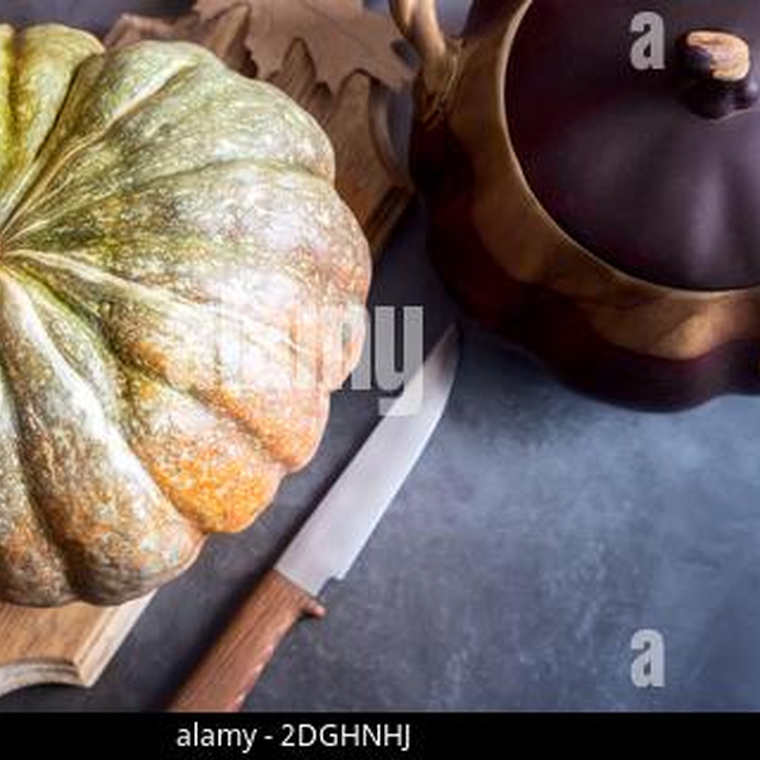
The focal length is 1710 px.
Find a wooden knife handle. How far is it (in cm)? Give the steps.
Position in the image: (245, 647)
Edges: (191, 711), (298, 587)
Size in pixels = √((298 − 191)² + (711 − 587)²) = 164 px
Physical size ≈ 8.0 cm
Depth = focal length × physical size ÷ size in pixels = 1710 × 8.0 ÷ 164 = 83.4 cm
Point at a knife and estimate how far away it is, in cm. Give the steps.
Position in the image: (321, 545)
Edges: (198, 711), (459, 340)
Size in pixels = √((459 − 198)² + (711 − 340)²) = 454 px
Physical size ≈ 22.1 cm
Depth = focal length × physical size ÷ size in pixels = 1710 × 22.1 ÷ 454 = 83.2 cm
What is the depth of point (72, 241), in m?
0.709
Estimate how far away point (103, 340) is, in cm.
70.7
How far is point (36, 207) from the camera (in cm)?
72.0
